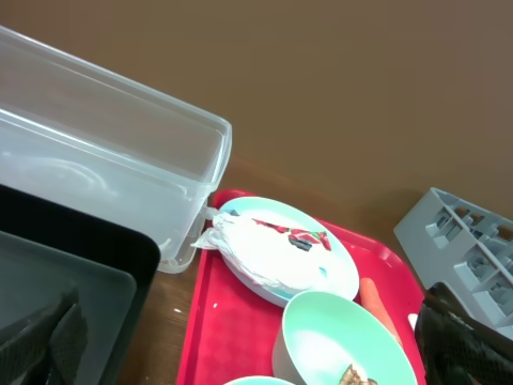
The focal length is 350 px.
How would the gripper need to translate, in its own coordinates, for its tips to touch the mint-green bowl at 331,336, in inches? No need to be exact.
right 3, down 8 and forward 7
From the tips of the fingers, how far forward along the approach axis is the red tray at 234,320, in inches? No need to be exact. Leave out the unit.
6
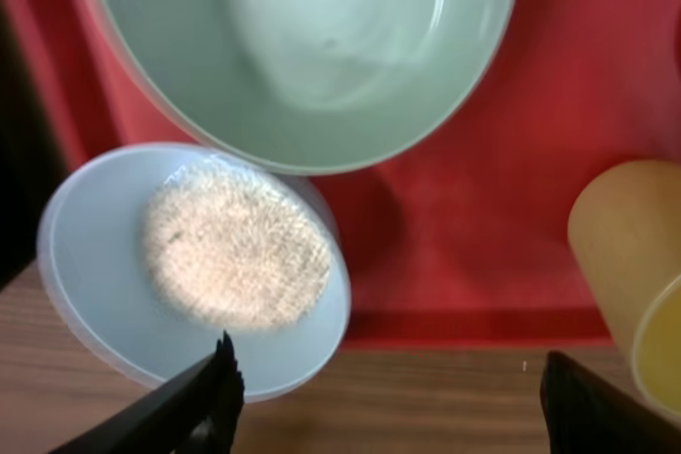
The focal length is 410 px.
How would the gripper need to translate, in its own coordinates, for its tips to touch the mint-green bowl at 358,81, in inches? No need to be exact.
left 1, up 2 and forward 4
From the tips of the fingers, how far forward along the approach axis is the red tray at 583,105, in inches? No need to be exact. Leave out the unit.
4
